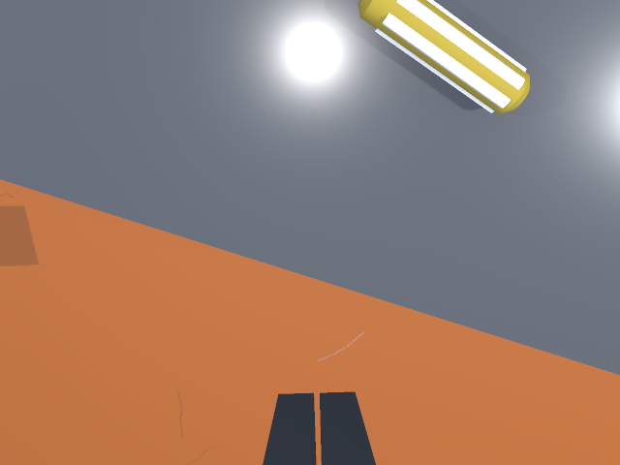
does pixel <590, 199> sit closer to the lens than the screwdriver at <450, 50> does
No.

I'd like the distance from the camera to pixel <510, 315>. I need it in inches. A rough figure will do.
About 9 in.

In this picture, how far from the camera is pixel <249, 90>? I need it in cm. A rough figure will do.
About 20 cm.

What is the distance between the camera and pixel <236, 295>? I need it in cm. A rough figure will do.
About 23 cm.

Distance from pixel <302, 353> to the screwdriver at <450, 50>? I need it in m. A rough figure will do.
About 0.14 m.

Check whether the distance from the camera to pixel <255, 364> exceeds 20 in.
No.

